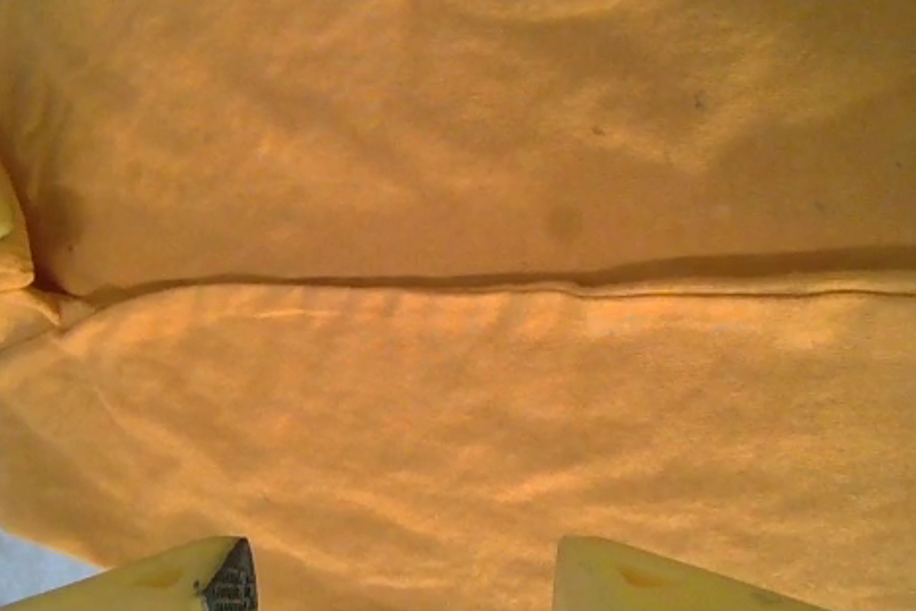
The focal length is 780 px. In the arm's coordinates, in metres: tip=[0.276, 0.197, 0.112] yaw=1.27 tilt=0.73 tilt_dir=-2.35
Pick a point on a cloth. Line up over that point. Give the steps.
Cloth: at (505, 180)
Spot straight below the gripper: (678, 392)
Error right in the picture ≈ -0.044 m
Error up in the picture ≈ 0.046 m
Picture right, in the arm's axes = (cos(yaw), sin(yaw)) = (cos(1.27), sin(1.27)) = (0.296, 0.955)
Picture up, in the arm's axes = (-sin(yaw), cos(yaw)) = (-0.955, 0.296)
Move = error right · picture right + error up · picture up = -0.044 · (0.296, 0.955) + 0.046 · (-0.955, 0.296) = (-0.057, -0.028) m
Goal = tip + move = (0.276, 0.197) + (-0.057, -0.028) = (0.219, 0.169) m
Length of the move = √((-0.057)² + (-0.028)²) = 0.064 m
Lined up to begin with (within 0.02 m)? 0.064 ≥ 0.02, so no
